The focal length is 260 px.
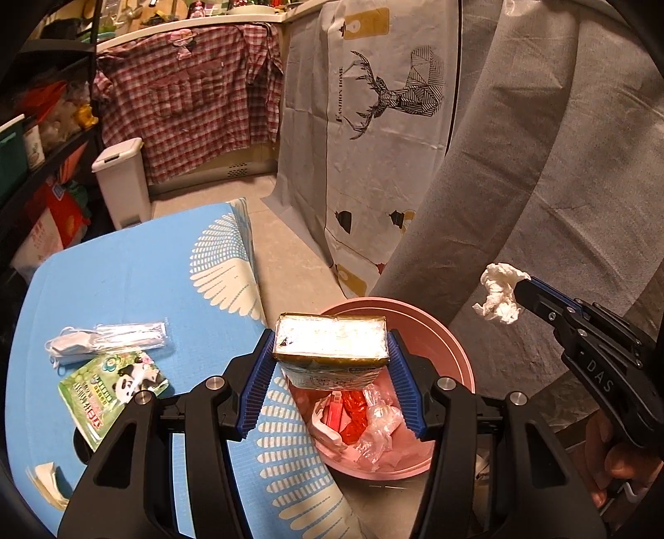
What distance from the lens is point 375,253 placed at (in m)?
0.56

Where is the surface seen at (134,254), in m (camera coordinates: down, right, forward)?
(-0.025, -0.317, 0.317)

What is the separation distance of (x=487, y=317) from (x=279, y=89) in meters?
1.12

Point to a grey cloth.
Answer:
(560, 166)

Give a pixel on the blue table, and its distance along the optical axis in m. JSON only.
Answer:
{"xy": [124, 282], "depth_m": 0.277}

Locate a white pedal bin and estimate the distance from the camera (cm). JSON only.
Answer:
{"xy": [122, 183], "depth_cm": 65.7}

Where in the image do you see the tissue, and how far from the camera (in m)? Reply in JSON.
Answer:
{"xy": [500, 299], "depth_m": 0.146}

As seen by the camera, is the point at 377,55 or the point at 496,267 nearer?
the point at 496,267

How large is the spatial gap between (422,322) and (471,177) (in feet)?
0.71

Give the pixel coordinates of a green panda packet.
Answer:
(110, 384)

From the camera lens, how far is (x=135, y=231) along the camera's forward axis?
1.158 feet

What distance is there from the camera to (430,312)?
40.7 centimetres

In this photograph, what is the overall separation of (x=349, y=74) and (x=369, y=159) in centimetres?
18.1

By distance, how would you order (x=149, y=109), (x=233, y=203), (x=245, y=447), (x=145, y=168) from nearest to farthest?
(x=245, y=447)
(x=233, y=203)
(x=149, y=109)
(x=145, y=168)

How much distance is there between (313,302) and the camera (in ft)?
2.31

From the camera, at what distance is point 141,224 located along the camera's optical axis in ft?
1.20

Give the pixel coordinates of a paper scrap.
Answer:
[45, 481]

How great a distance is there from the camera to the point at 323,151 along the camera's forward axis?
1.970ft

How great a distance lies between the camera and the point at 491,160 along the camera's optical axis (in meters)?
0.24

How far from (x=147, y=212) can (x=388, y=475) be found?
1134mm

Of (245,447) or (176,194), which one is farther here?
(176,194)

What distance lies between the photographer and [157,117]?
28.20 inches

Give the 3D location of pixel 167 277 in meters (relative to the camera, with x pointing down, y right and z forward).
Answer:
(0.011, -0.227, 0.299)
